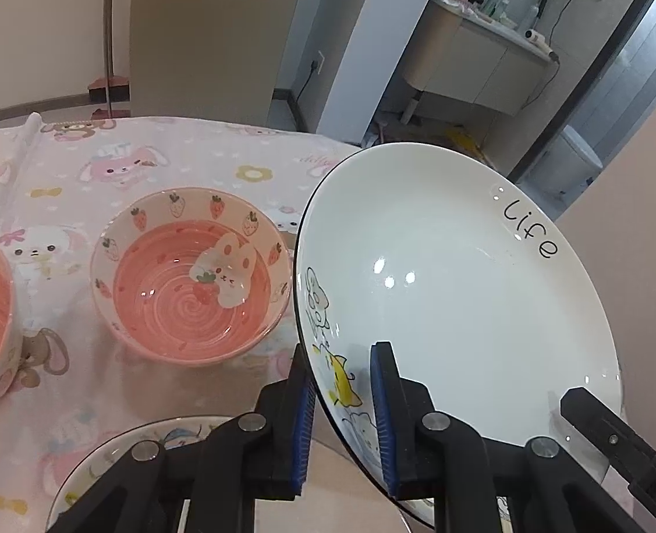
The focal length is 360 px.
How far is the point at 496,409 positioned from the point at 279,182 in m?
0.274

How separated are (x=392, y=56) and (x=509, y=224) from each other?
50.51 inches

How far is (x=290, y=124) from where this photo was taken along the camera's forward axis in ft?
5.331

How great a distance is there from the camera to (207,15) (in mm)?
828

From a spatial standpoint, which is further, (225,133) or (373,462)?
(225,133)

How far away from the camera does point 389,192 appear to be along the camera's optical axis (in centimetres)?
17.9

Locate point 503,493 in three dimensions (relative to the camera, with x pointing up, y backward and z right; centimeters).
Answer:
(-5.4, -6.4, 4.0)

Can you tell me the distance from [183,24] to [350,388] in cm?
113.7

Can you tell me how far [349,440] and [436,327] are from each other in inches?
3.26

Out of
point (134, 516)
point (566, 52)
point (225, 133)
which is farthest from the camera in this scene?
point (566, 52)

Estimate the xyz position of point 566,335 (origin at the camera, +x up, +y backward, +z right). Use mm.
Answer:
(-43, -182, 146)

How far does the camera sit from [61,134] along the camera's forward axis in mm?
290

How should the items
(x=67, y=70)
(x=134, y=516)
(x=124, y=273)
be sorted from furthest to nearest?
(x=67, y=70), (x=124, y=273), (x=134, y=516)

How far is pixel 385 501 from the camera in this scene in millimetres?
165

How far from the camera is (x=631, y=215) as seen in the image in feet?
1.253

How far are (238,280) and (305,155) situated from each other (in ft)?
0.599

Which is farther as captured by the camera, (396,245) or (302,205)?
(302,205)

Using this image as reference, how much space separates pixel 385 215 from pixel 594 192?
481 millimetres

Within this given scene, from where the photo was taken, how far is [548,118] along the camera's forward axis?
61.64 inches

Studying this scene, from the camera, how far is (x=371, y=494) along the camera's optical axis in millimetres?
168

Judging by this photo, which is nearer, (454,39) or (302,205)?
(302,205)

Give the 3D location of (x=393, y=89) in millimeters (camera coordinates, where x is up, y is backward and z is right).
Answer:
(999, -1827, 361)

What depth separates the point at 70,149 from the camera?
285 mm
